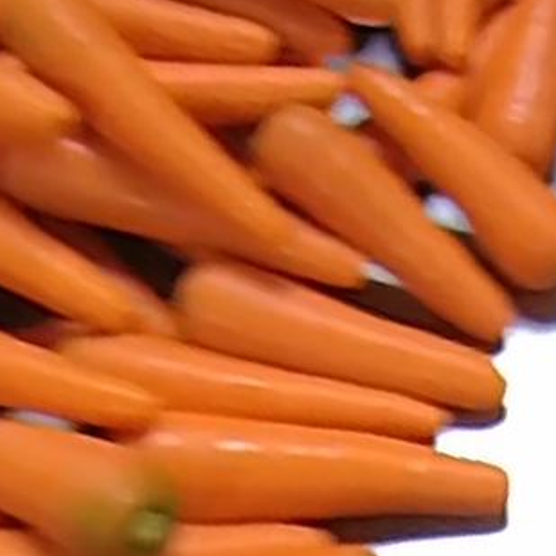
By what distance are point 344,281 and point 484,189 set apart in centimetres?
8.3

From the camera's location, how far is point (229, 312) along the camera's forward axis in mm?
617

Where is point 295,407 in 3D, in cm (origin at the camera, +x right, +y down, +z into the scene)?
(0.8, 5.9, 59.9)

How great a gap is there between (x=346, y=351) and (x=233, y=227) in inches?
3.08

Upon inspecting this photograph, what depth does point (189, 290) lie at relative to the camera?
62.8 cm

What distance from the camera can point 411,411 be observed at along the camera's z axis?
600mm

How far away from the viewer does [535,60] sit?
0.67 metres

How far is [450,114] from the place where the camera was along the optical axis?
0.64 m

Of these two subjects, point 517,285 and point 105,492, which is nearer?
point 105,492

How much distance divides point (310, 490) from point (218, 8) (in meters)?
0.25

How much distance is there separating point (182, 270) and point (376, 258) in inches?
3.84

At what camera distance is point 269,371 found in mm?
606

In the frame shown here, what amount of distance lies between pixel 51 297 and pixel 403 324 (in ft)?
0.54

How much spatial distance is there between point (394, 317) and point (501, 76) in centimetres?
14.6

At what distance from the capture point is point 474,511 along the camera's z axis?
566mm

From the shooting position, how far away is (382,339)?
0.61 meters

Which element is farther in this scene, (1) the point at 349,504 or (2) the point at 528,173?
(2) the point at 528,173

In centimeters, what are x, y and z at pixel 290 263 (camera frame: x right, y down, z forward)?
(0.6, -0.7, 62.1)

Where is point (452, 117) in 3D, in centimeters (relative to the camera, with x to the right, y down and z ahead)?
(8.6, -7.9, 64.2)

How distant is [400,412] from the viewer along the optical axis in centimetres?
59.9
